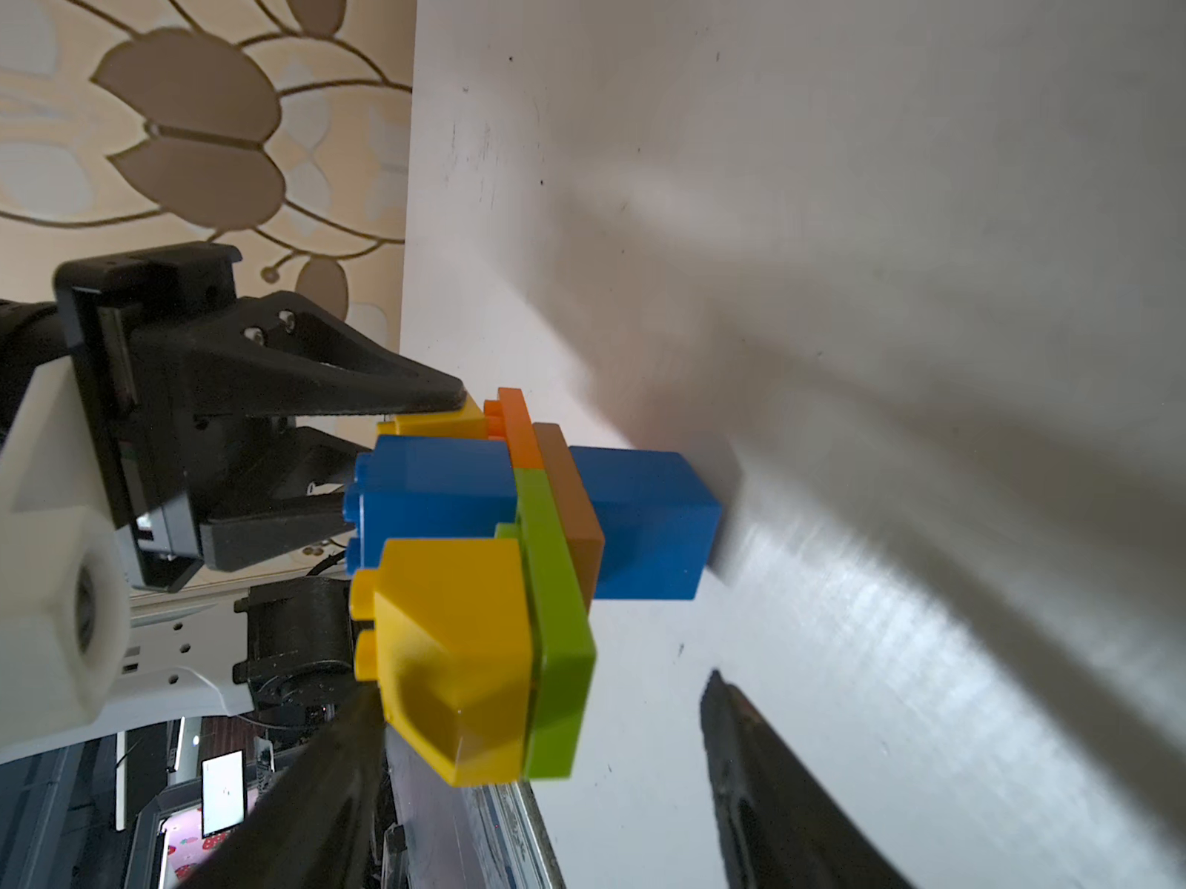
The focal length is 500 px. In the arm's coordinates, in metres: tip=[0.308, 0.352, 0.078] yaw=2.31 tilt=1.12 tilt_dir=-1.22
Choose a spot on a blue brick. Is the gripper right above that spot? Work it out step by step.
Blue brick: at (659, 513)
Going straight down, the gripper lands at: (530, 723)
Error right in the picture ≈ -0.021 m (measured parallel to the ground, though from here the point appears right of the landing spot)
Error up in the picture ≈ 0.029 m
Picture right, in the arm's axes = (cos(yaw), sin(yaw)) = (cos(2.31), sin(2.31)) = (-0.674, 0.739)
Picture up, in the arm's axes = (-sin(yaw), cos(yaw)) = (-0.739, -0.674)
Move = error right * picture right + error up * picture up = -0.021 * (-0.674, 0.739) + 0.029 * (-0.739, -0.674) = (-0.007, -0.035) m
Goal = tip + move = (0.308, 0.352) + (-0.007, -0.035) = (0.301, 0.317) m
Length of the move = sqrt((-0.007)^2 + (-0.035)^2) = 0.036 m
Lined up (within 0.02 m)? 0.036 >= 0.02, so no
